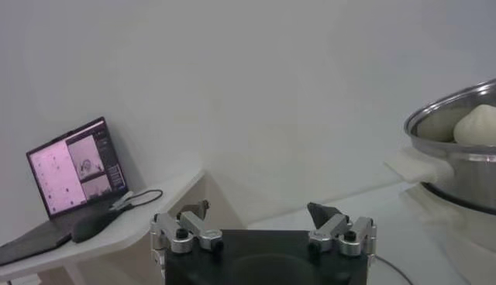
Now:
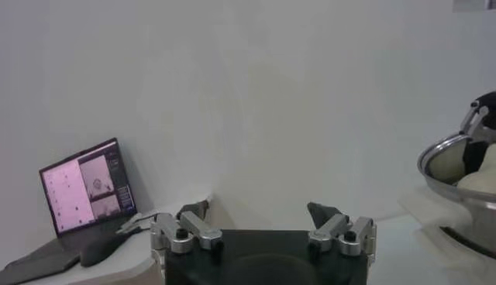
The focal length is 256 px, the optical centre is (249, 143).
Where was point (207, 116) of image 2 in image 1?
[195, 92]
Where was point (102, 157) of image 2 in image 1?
[90, 137]
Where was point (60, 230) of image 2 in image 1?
[52, 212]
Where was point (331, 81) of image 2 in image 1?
[320, 52]
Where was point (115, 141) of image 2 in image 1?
[103, 120]
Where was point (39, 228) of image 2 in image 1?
[31, 211]
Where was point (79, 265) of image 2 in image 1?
[71, 241]
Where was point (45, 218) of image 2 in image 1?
[36, 201]
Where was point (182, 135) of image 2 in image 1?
[171, 111]
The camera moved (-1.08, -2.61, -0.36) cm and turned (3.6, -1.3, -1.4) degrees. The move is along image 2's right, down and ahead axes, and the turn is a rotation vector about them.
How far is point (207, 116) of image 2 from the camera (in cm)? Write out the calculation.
Same point in image 1: (195, 92)
Lens distortion: small
With the camera's turn undone = (195, 92) rotated by (-3.6, 1.3, 1.4) degrees = (203, 108)
Shift in y = 108 - 116 = -8 px, too small to triangulate
Depth ≈ 72.9 cm
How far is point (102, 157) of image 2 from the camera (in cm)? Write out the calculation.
Same point in image 1: (90, 137)
Lens distortion: small
With the camera's turn undone = (90, 137) rotated by (-3.6, 1.3, 1.4) degrees = (98, 149)
Shift in y = 149 - 157 = -8 px, too small to triangulate
Depth ≈ 80.4 cm
